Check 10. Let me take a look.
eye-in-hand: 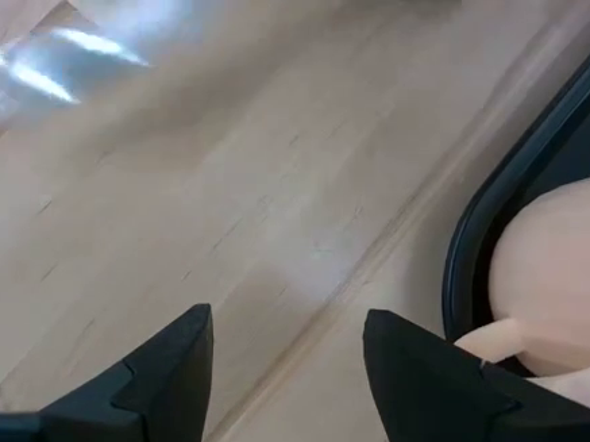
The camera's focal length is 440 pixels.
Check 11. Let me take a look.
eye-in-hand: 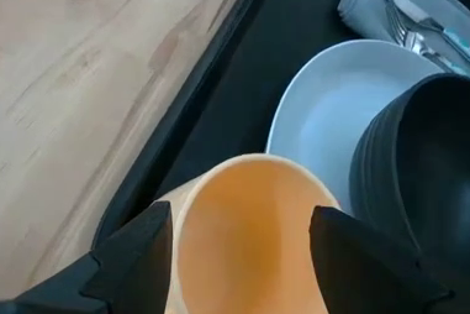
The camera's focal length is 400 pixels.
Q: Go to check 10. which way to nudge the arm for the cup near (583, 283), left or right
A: Right.
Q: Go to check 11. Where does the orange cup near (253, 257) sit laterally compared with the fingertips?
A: 1.7 cm to the right.
